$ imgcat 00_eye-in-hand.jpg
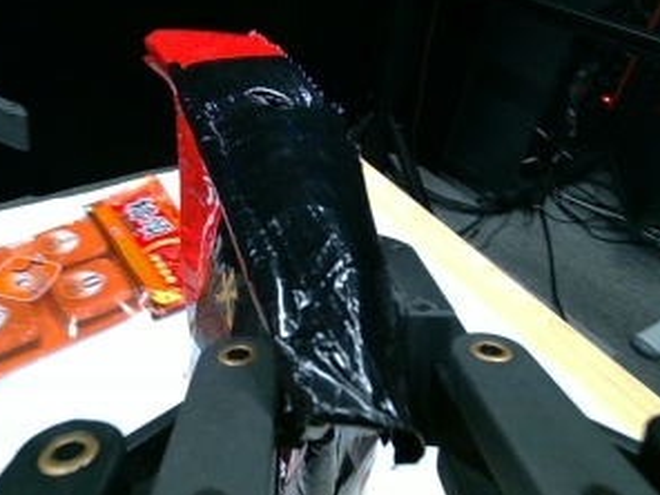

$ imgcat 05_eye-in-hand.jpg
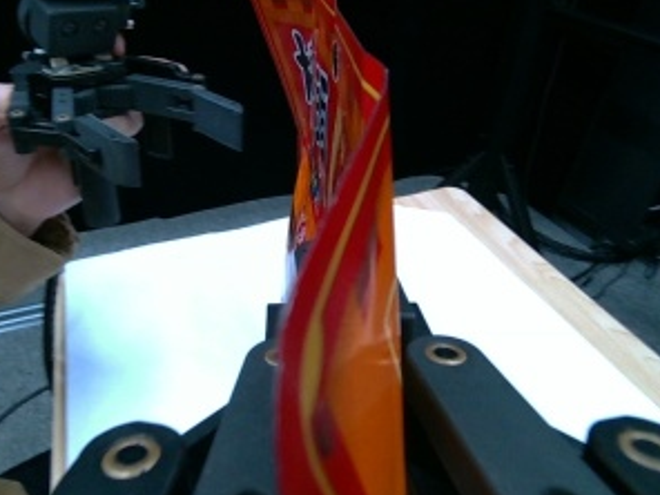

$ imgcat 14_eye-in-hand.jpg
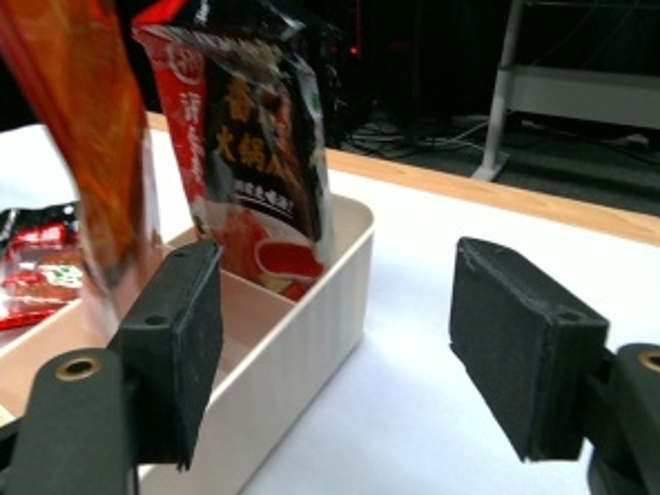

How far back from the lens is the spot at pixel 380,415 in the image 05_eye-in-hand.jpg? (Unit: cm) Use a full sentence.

Relative to the camera, the spot at pixel 380,415 in the image 05_eye-in-hand.jpg sits at a depth of 6.3 cm.

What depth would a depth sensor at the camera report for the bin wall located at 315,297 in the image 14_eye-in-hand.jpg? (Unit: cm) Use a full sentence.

The image puts the bin wall located at 315,297 in the image 14_eye-in-hand.jpg at a depth of 22.1 cm.

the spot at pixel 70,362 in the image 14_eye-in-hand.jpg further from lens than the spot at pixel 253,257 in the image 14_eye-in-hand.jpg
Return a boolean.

False

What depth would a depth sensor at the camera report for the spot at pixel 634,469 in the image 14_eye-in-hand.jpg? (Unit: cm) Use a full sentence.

The depth of the spot at pixel 634,469 in the image 14_eye-in-hand.jpg is 6.4 cm.

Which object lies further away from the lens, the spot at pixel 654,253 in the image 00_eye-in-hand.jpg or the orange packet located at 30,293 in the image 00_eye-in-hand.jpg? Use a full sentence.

Comparing the orange packet located at 30,293 in the image 00_eye-in-hand.jpg and the spot at pixel 654,253 in the image 00_eye-in-hand.jpg, the more distant object is the spot at pixel 654,253 in the image 00_eye-in-hand.jpg.

